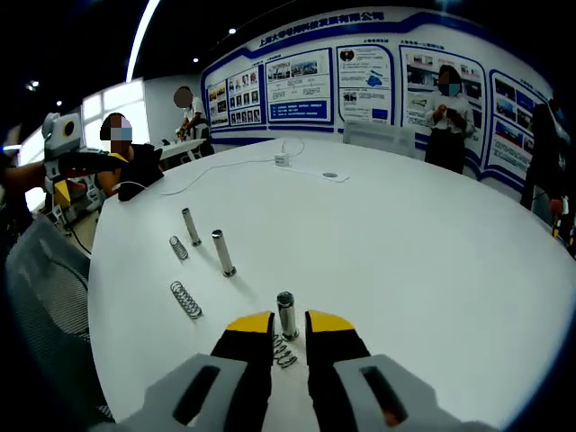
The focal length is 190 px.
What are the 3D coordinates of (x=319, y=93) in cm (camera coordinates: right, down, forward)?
(34.8, -162.5, 195.7)

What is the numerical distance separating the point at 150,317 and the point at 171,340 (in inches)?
1.73

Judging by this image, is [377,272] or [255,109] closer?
[377,272]

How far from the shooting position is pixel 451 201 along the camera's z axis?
362mm

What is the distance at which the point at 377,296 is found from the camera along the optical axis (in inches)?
6.80

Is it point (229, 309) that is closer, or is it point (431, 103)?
point (229, 309)

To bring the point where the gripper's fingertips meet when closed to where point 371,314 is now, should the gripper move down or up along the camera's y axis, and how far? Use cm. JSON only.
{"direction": "down", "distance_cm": 2.6}

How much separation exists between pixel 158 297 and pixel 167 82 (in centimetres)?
504.1

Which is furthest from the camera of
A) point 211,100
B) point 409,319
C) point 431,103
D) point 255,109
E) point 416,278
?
point 211,100

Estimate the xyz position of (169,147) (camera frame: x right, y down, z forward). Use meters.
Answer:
(-1.598, -0.999, 1.984)

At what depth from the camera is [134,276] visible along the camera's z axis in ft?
0.639

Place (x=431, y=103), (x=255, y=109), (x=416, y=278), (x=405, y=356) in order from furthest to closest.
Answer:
(x=255, y=109)
(x=431, y=103)
(x=416, y=278)
(x=405, y=356)

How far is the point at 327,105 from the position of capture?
1986 mm

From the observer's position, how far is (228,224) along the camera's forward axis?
0.996 ft

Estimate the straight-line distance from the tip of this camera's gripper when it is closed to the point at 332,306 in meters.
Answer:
0.060

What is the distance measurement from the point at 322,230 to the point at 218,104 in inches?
169.22

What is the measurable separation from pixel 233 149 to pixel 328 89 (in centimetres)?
170.8

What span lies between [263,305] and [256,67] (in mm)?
3388

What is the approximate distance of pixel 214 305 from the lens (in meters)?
0.171

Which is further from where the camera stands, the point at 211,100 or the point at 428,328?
the point at 211,100

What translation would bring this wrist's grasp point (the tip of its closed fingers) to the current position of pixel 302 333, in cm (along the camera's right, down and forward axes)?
(0.6, 3.5, 2.1)

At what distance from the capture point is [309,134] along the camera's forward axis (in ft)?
7.809

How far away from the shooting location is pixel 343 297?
0.177 m

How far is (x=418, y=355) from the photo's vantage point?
0.108 m

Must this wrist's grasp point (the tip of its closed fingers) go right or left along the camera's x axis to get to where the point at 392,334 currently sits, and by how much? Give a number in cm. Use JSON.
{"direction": "right", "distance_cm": 8.8}

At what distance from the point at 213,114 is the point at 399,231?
460.6 centimetres

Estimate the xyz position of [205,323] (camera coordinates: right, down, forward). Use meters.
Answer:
(-0.083, 0.097, 0.152)
